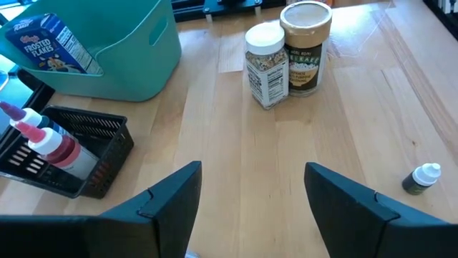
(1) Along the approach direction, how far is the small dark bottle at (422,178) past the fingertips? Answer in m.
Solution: Around 0.093 meters forward.
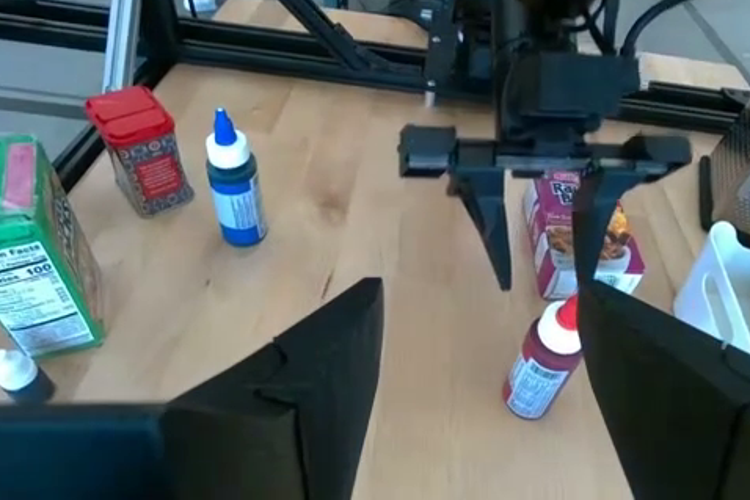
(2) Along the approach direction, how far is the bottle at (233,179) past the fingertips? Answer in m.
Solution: Around 0.250 meters forward.
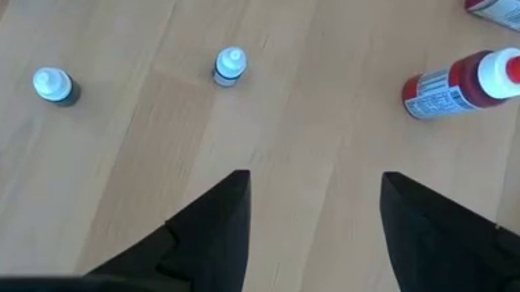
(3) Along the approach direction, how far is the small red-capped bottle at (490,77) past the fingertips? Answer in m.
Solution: Around 0.141 meters forward.
